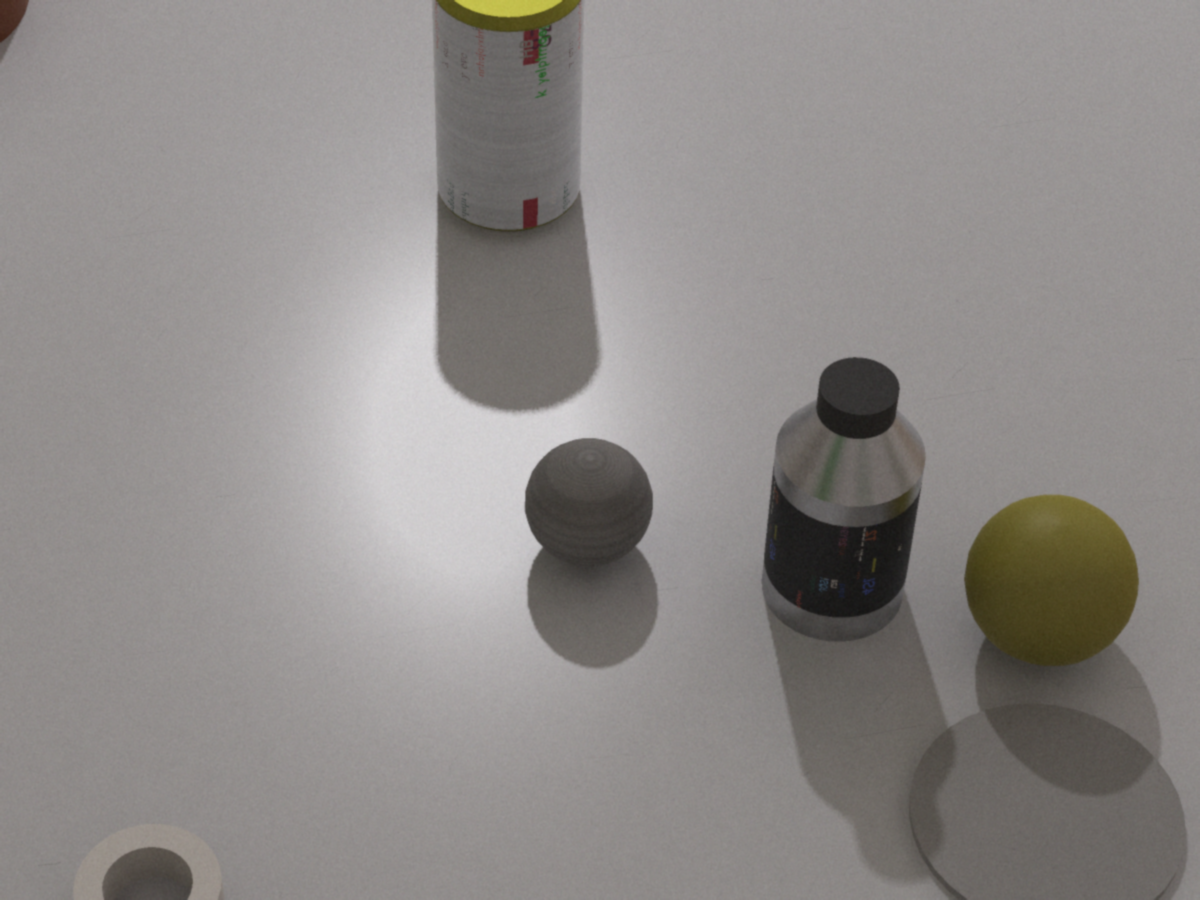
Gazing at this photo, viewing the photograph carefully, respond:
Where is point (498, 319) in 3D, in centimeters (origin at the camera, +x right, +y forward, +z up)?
(-4.5, 117.0, 5.7)

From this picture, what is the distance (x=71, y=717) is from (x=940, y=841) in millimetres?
332

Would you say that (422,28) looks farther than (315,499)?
Yes

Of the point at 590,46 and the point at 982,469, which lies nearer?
the point at 982,469

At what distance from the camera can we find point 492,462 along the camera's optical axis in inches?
43.77

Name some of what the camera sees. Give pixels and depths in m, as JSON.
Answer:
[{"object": "ball", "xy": [588, 502], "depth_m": 1.037}, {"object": "bottle", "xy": [843, 506], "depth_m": 0.992}]

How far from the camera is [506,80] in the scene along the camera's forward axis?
114.0 centimetres

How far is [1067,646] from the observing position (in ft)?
3.307

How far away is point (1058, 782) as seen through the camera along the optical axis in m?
1.001

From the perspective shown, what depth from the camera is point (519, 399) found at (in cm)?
113.7

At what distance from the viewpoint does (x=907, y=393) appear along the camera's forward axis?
3.757 feet

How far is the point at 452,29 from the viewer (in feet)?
3.715

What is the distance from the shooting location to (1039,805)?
0.994 meters

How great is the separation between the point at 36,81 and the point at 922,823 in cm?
57.8

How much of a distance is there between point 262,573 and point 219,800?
0.111m

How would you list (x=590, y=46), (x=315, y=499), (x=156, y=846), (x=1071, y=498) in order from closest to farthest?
(x=156, y=846)
(x=1071, y=498)
(x=315, y=499)
(x=590, y=46)

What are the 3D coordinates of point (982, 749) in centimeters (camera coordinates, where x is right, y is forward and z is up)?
(14.5, 101.1, -11.4)

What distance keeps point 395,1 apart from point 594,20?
100 mm
